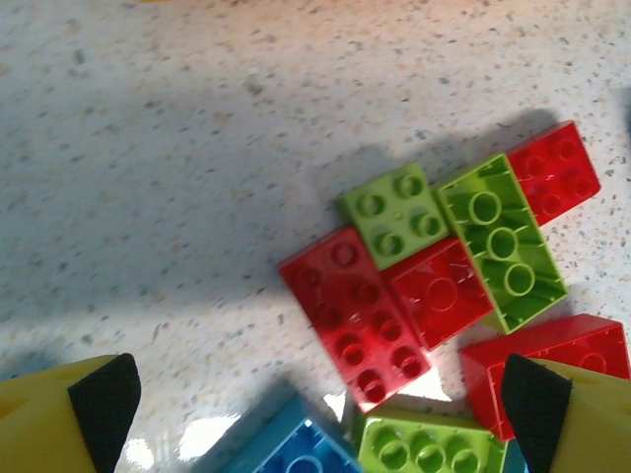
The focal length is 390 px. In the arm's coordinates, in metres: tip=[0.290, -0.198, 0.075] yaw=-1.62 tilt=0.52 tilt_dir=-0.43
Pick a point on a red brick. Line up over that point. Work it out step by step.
Red brick: at (354, 314)
Where the gripper would land: (288, 320)
Gap right in the image ≈ 0.022 m
Gap up in the image ≈ 0.006 m
Image right, in the arm's axes = (cos(yaw), sin(yaw)) = (cos(-1.62), sin(-1.62)) = (-0.049, -0.999)
Image up, in the arm's axes = (-sin(yaw), cos(yaw)) = (0.999, -0.049)
Move = gap right × image right + gap up × image up = 0.022 × (-0.049, -0.999) + 0.006 × (0.999, -0.049) = (0.005, -0.022) m
Target = tip + move = (0.290, -0.198) + (0.005, -0.022) = (0.295, -0.220) m
Distance to move = √(0.005² + (-0.022)²) = 0.023 m
Lined up before the move (within 0.02 m)? 0.023 ≥ 0.02, so no
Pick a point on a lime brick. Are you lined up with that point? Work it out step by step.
Lime brick: at (414, 455)
Where the gripper would land: (288, 320)
Gap right in the image ≈ 0.050 m
Gap up in the image ≈ -0.055 m
Image right, in the arm's axes = (cos(yaw), sin(yaw)) = (cos(-1.62), sin(-1.62)) = (-0.049, -0.999)
Image up, in the arm's axes = (-sin(yaw), cos(yaw)) = (0.999, -0.049)
Move = gap right × image right + gap up × image up = 0.050 × (-0.049, -0.999) + (-0.055) × (0.999, -0.049) = (-0.057, -0.047) m
Target = tip + move = (0.290, -0.198) + (-0.057, -0.047) = (0.233, -0.245) m
Distance to move = √((-0.057)² + (-0.047)²) = 0.074 m
Lined up (within 0.02 m)? 0.074 ≥ 0.02, so no
